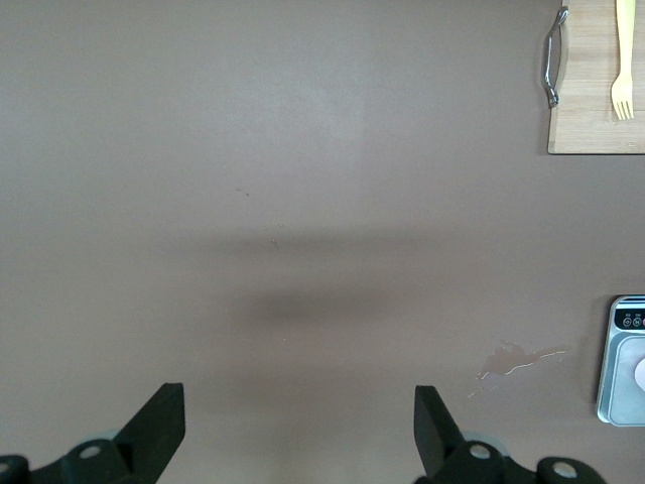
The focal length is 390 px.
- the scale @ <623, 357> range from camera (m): 0.555
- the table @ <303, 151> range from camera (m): 0.517
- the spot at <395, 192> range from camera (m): 0.531
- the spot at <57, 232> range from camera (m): 0.531
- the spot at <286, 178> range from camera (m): 0.524
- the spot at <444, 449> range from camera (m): 0.113
